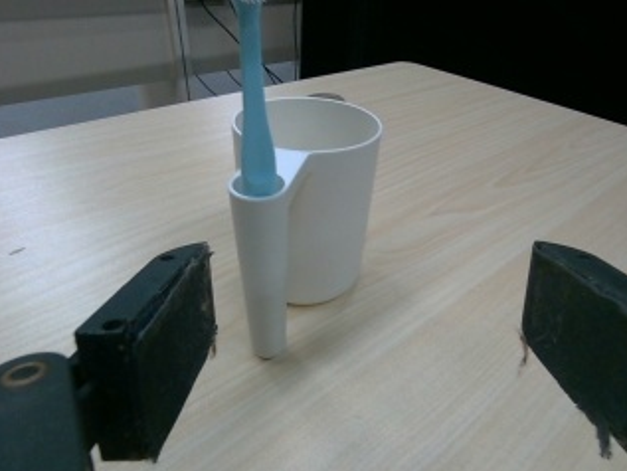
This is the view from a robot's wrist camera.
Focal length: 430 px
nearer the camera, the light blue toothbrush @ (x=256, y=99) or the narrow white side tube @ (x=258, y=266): light blue toothbrush
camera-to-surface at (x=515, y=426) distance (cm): 18.6
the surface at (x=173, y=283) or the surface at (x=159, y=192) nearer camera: surface at (x=173, y=283)
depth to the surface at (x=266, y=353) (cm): 21.1
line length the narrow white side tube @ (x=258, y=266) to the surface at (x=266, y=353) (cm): 6.0
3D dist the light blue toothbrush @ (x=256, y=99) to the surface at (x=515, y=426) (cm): 17.5
